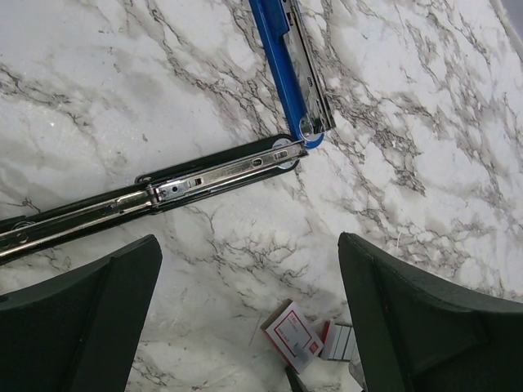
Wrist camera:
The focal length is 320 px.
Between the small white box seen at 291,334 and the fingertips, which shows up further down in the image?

The small white box seen at 291,334

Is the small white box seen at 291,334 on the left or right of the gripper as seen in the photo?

Right

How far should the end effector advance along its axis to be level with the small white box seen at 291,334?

About 1.9 cm

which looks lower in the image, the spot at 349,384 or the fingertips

The spot at 349,384

